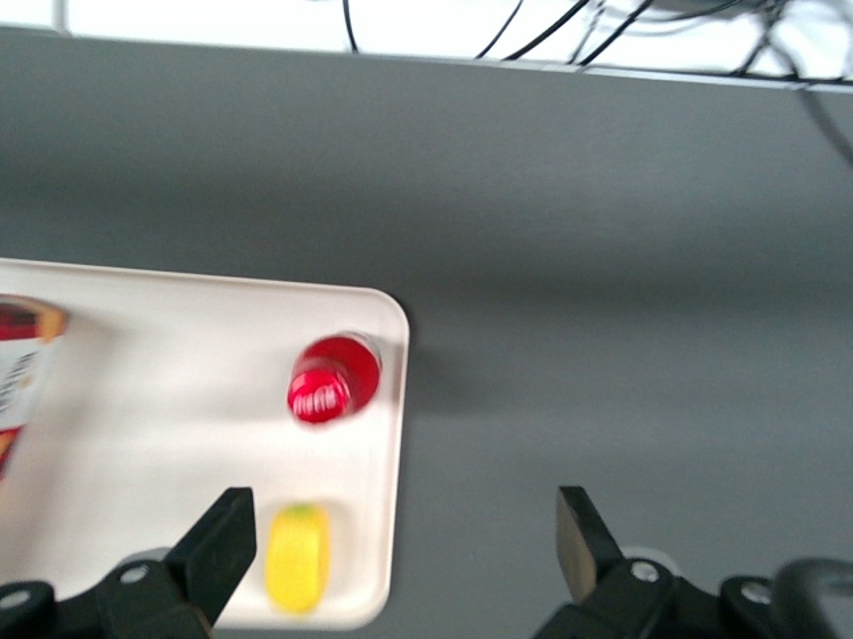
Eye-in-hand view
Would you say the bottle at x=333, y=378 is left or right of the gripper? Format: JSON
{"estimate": "left"}
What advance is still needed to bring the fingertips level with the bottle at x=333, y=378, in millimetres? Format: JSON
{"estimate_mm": 175}
